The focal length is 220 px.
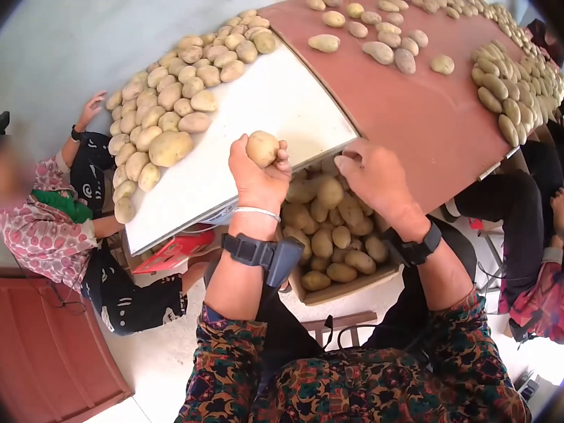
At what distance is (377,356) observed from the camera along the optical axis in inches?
9.65

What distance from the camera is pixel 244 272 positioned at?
270 millimetres

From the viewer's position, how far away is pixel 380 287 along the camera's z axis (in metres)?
0.695

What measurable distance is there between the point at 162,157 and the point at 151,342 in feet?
3.157

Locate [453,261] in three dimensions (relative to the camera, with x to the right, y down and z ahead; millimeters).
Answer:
(227, 65, 212)

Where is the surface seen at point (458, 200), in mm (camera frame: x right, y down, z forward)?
(565, -36, 521)

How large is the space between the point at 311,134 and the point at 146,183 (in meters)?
0.373

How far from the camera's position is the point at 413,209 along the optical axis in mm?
230

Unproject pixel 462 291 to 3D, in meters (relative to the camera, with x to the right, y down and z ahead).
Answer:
(0.245, 0.105, 0.199)

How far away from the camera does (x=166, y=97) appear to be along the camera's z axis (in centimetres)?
44.2

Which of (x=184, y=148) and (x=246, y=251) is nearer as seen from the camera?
(x=246, y=251)

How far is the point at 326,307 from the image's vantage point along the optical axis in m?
0.716

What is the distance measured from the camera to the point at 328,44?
0.369m

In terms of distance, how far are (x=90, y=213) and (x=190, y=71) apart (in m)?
0.643

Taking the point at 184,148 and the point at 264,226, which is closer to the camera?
the point at 264,226

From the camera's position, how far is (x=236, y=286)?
26.4 centimetres

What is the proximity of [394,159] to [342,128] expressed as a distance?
0.544ft

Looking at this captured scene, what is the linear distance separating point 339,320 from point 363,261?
30.4cm

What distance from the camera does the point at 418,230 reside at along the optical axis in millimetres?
222

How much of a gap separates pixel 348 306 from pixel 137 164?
79.1 centimetres
